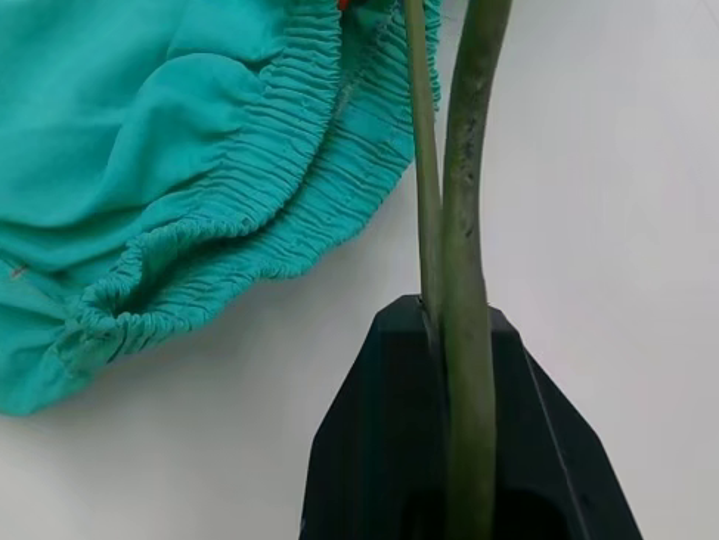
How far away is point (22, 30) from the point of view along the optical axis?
0.15 m

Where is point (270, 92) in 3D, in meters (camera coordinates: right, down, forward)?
(-0.020, -0.041, 0.132)

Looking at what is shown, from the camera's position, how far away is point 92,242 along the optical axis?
125 millimetres

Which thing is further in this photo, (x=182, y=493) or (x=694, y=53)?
(x=694, y=53)

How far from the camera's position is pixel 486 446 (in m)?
0.06

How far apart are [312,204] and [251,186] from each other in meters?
0.01

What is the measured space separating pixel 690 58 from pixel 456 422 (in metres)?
0.29

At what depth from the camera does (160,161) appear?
0.426ft

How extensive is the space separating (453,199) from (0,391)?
11.3 centimetres

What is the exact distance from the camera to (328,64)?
131 millimetres

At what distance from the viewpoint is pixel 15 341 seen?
0.421 ft

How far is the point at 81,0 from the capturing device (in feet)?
0.50

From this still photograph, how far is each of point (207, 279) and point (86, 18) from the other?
0.276 ft

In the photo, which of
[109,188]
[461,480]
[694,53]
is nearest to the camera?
[461,480]

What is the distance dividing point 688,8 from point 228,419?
292 millimetres

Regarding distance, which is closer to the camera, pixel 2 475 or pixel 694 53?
pixel 2 475

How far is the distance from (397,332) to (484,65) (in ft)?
0.11

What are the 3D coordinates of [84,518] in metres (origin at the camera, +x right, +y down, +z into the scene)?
(-0.069, 0.063, 0.148)

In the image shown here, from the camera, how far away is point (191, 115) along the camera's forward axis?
5.14 inches

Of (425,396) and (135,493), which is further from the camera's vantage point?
(135,493)

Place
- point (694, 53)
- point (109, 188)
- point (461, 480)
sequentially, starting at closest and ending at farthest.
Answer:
1. point (461, 480)
2. point (109, 188)
3. point (694, 53)

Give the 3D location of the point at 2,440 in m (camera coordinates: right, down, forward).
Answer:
(-0.086, 0.041, 0.141)

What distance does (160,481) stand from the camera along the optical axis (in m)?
0.15
